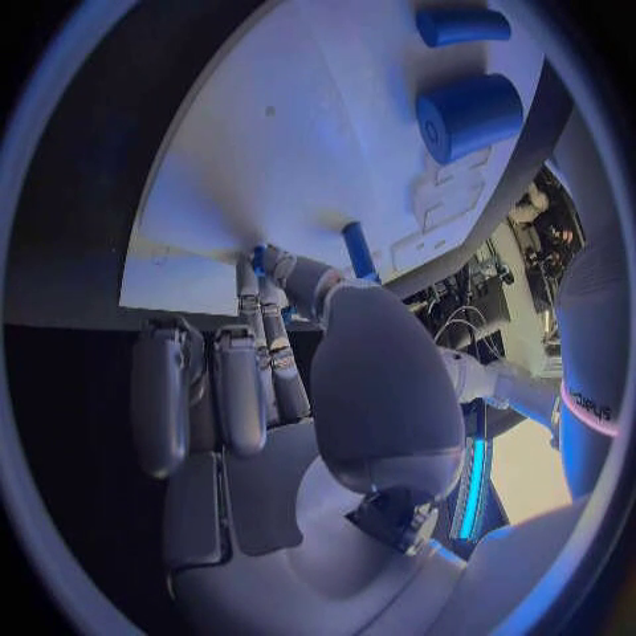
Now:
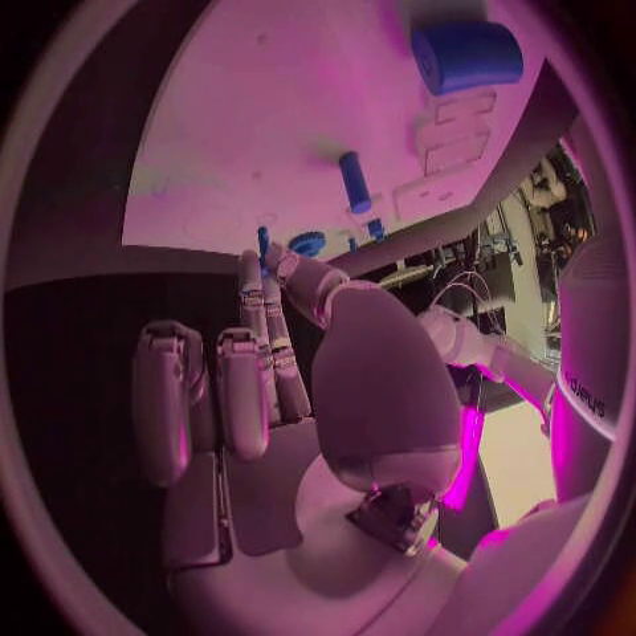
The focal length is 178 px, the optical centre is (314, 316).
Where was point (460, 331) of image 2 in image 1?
[462, 368]
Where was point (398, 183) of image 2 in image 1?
[395, 240]
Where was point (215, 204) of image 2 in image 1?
[217, 272]
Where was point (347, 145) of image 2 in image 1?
[350, 213]
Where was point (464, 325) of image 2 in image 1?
[465, 361]
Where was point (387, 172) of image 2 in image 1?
[386, 232]
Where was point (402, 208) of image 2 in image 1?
[398, 261]
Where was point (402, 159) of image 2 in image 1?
[400, 218]
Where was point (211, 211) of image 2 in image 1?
[212, 278]
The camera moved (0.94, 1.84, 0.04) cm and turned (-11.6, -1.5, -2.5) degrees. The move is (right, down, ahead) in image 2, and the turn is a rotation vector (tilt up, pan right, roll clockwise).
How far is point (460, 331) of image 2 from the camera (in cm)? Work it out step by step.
Match in image 1: (462, 368)
Lens distortion: too large to triangulate
Estimated depth ≈ 32.8 cm
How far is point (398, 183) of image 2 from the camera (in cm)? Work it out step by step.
Match in image 1: (395, 240)
Lens distortion: too large to triangulate
Estimated depth ≈ 18.0 cm
